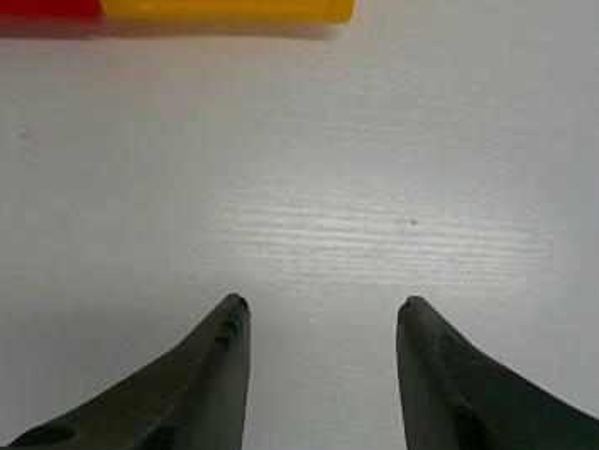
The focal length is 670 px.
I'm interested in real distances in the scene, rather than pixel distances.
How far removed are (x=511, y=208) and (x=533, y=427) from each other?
0.961ft

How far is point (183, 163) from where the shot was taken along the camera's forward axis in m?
0.335

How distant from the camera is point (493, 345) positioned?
0.344 meters

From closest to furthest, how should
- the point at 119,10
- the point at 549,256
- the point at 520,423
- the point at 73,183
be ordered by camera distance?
the point at 520,423, the point at 119,10, the point at 73,183, the point at 549,256

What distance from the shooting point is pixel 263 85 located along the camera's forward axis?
343 millimetres

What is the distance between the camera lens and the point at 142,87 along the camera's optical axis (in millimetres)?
336

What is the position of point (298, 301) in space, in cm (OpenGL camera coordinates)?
(0.0, -3.8, -33.5)

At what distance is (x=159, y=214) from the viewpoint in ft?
1.088

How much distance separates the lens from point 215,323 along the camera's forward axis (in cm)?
12.7

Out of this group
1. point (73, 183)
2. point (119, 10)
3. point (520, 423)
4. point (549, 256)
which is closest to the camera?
point (520, 423)

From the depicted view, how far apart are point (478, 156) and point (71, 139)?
0.208 meters

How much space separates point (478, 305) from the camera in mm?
345

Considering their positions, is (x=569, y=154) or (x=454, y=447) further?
(x=569, y=154)

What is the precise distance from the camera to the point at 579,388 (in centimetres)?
34.7

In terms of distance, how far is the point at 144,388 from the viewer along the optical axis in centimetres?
9.4

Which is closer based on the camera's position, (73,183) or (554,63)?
(73,183)

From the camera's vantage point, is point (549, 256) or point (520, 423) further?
point (549, 256)

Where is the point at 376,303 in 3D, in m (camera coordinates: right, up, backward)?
(0.039, -0.040, -0.340)

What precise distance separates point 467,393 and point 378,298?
0.829 ft

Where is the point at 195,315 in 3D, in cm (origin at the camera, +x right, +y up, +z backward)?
(-5.1, -4.4, -32.9)

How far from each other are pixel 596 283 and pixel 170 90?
24.8 cm

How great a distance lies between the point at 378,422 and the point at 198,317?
0.104 metres
